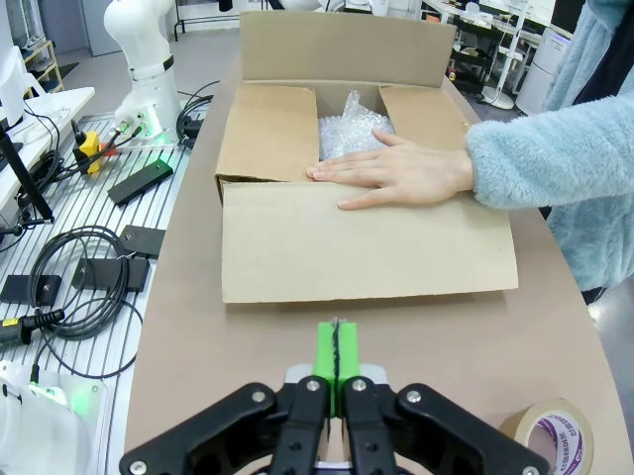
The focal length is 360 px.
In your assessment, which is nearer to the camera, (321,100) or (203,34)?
(321,100)

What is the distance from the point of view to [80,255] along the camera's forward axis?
58.5 centimetres

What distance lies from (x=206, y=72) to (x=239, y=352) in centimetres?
294.7

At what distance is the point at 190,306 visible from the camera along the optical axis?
383 mm

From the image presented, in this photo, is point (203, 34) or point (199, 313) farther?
point (203, 34)

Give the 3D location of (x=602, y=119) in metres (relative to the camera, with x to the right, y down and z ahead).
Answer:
(0.298, -0.132, 0.264)

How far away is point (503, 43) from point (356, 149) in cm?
310.5

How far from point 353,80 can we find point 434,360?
17.63 inches

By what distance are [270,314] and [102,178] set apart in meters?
0.623

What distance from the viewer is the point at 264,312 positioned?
1.266 feet

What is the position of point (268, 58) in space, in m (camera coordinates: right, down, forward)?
(-0.077, -0.296, 0.502)

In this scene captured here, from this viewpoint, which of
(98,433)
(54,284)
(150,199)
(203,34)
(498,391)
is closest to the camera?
(498,391)

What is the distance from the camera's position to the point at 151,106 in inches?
29.74

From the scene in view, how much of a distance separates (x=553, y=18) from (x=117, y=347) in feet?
18.217

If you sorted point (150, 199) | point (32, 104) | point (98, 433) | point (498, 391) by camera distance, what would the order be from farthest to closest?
point (32, 104), point (150, 199), point (98, 433), point (498, 391)

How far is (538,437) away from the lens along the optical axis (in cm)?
29.7

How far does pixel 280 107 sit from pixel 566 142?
0.375 metres

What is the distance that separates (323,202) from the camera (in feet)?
1.192

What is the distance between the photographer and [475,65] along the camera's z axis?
108.89 inches

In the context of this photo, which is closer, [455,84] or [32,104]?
[32,104]

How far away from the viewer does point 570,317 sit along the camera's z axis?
39.6 centimetres

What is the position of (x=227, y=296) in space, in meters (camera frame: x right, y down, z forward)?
(-0.088, 0.050, 0.337)

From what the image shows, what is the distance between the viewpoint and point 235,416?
9.1cm
